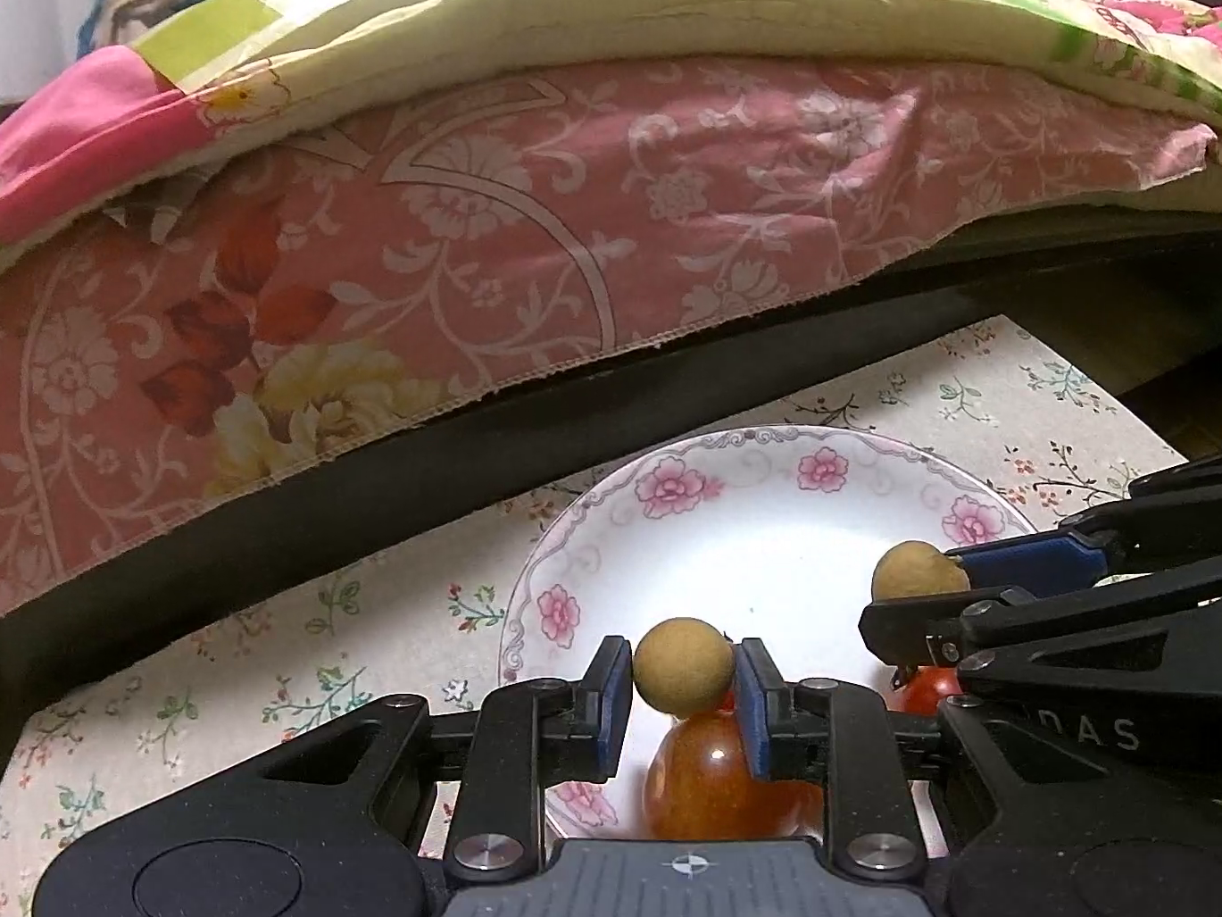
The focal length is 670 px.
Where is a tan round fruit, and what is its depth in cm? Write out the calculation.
Location: (683, 668)
Edge pixels: (682, 618), (682, 717)
Span in pixels = 717 - 618 = 99 px
Actual span ≈ 2.4 cm
Depth = focal length * actual span / span in pixels = 670 * 2.4 / 99 = 16.2 cm
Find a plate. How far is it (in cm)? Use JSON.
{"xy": [752, 530], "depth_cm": 25.0}
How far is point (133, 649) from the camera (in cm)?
21.4
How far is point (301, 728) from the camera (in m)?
0.202
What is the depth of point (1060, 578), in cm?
16.1
